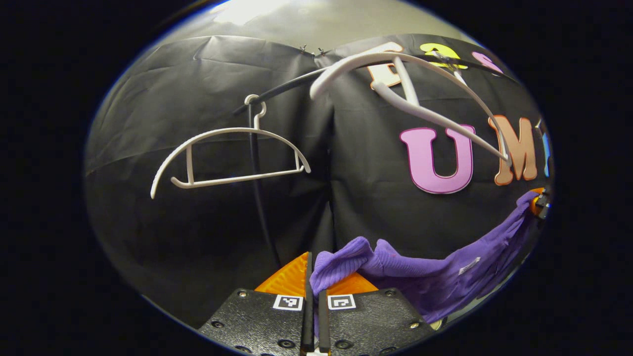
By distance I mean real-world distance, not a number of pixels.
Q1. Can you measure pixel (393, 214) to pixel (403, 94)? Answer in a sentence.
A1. From pixel (393, 214) to pixel (403, 94) it is 55.6 cm.

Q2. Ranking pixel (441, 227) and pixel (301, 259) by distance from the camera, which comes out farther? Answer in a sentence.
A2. Looking at pixel (441, 227) and pixel (301, 259), the one further back is pixel (441, 227).

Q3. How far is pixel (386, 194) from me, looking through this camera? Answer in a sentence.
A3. In this image, the depth of pixel (386, 194) is roughly 58.1 cm.

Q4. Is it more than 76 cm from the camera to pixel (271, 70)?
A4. no

